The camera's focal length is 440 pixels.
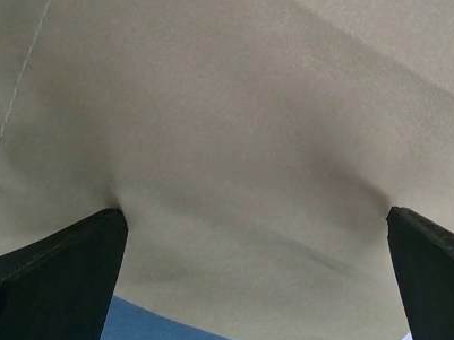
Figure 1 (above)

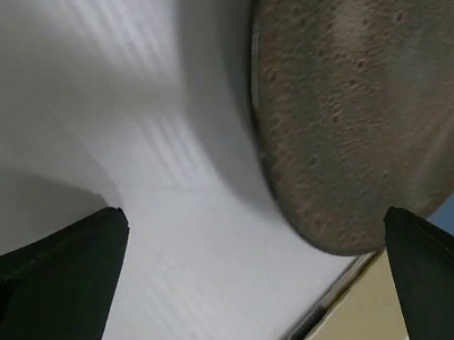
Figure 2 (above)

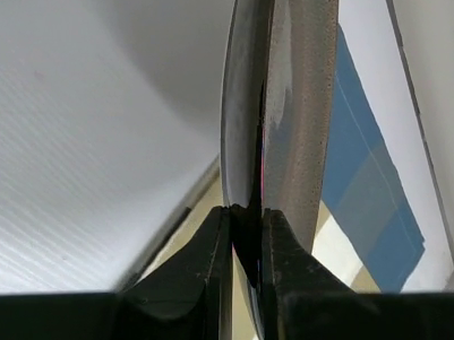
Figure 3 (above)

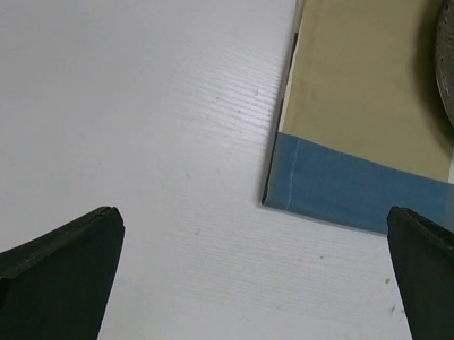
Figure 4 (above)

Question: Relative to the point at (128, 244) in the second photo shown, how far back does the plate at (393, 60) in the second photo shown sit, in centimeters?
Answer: 4 cm

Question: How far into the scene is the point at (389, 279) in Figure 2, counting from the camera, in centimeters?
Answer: 32 cm

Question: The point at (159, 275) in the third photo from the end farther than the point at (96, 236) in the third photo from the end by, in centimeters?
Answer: 5 cm

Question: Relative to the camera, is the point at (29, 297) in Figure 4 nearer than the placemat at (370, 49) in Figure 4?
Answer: yes

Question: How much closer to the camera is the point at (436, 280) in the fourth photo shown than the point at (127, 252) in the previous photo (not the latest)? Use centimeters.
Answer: 21 cm

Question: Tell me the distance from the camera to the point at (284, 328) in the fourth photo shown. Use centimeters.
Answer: 37 cm

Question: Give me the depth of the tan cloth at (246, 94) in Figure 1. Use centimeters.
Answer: 13 cm

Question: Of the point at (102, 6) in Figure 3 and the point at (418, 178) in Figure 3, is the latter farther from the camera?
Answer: yes

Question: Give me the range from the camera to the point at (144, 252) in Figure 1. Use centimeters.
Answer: 15 cm

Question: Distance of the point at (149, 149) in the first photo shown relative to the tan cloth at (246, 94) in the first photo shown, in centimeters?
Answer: 3 cm

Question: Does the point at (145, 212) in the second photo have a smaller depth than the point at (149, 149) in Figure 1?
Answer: no

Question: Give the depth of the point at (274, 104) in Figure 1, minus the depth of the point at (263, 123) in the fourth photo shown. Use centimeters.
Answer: -24 cm

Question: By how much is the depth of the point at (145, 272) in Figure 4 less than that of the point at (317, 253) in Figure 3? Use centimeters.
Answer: 14 cm

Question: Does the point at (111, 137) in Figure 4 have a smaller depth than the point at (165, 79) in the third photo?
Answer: no

